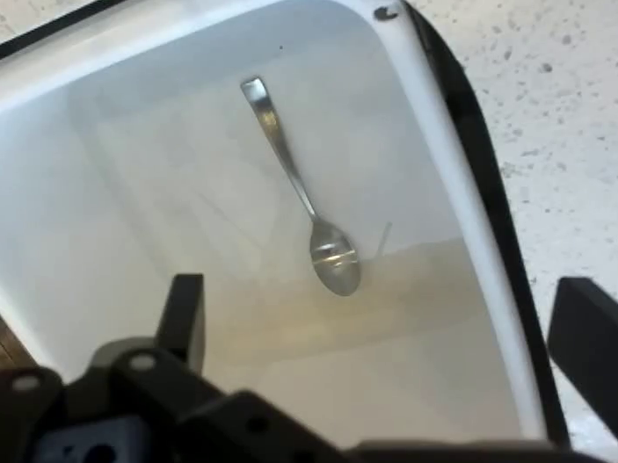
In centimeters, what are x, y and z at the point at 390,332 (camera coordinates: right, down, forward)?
(5.4, 6.8, 44.1)

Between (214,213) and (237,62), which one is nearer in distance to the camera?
(237,62)

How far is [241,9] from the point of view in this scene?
0.289 metres

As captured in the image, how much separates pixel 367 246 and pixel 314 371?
111 millimetres

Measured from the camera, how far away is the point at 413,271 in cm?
41.3

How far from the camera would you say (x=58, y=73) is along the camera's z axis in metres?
0.309

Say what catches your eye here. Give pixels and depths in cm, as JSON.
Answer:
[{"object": "spoon", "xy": [295, 168], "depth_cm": 38.3}]

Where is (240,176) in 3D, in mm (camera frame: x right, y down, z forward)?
(-42, -34, 392)

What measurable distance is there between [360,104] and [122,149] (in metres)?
0.148

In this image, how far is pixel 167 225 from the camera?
419 mm

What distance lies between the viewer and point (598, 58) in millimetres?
295

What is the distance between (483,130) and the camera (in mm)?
331

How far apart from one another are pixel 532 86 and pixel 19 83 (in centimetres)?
24.9

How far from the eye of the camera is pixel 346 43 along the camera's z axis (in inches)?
13.30

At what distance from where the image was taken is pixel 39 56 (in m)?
0.309

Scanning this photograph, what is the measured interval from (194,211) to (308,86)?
4.48 inches

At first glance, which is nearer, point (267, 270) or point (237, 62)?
point (237, 62)
